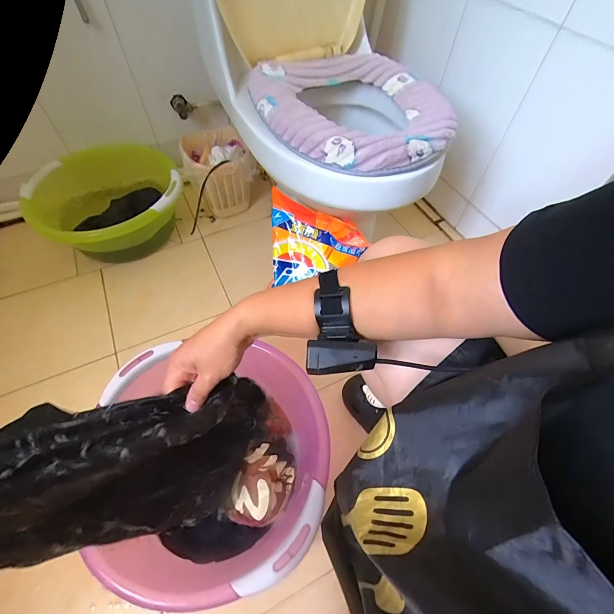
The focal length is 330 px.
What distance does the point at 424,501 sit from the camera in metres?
0.230

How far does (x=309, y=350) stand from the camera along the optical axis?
328 millimetres

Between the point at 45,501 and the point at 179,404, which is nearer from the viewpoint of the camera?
the point at 45,501

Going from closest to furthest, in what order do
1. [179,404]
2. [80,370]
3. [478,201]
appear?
[179,404] < [80,370] < [478,201]

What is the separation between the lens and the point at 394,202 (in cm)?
56.7

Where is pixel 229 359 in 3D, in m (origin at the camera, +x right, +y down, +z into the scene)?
(-0.082, 0.055, 0.344)

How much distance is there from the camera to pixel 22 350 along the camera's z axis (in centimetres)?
82.2

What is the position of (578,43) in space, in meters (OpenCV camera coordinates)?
(0.473, -0.459, 0.572)

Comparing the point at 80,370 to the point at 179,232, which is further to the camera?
the point at 179,232

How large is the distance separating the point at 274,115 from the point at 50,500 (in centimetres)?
66.3

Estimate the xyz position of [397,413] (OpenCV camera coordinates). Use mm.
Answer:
(73, 86, 265)

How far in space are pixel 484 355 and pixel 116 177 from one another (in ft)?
3.761

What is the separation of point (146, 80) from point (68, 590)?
1233 mm

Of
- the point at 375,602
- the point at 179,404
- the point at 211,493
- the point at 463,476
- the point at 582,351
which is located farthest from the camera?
the point at 211,493

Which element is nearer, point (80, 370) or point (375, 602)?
point (375, 602)

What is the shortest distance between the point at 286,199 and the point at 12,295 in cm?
82.4

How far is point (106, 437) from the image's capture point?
307mm

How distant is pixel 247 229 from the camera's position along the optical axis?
3.478 feet

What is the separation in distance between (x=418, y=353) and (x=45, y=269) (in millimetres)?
1086

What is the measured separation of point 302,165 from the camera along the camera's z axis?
1.927 ft

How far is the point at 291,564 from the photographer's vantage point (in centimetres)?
44.2

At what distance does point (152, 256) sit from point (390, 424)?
94.7cm

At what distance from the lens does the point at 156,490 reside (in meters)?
0.424
